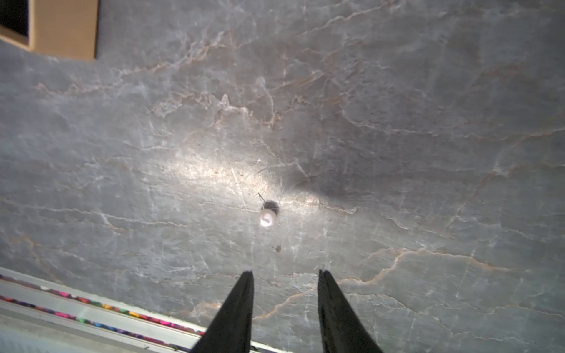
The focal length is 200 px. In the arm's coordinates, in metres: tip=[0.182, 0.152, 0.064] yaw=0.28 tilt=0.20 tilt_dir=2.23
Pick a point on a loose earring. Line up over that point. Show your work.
Loose earring: at (268, 218)
Spot straight below the gripper: (290, 223)
Error right in the image ≈ -0.015 m
Error up in the image ≈ 0.007 m
Image right, in the arm's axes = (cos(yaw), sin(yaw)) = (cos(0.28), sin(0.28)) = (0.961, 0.276)
Image up, in the arm's axes = (-sin(yaw), cos(yaw)) = (-0.276, 0.961)
Move = error right × image right + error up × image up = -0.015 × (0.961, 0.276) + 0.007 × (-0.276, 0.961) = (-0.016, 0.003) m
Target = tip + move = (0.182, 0.152) + (-0.016, 0.003) = (0.166, 0.155) m
Distance to move = √((-0.016)² + 0.003²) = 0.016 m
Lined up already (within 0.02 m)? 0.016 < 0.02, so yes
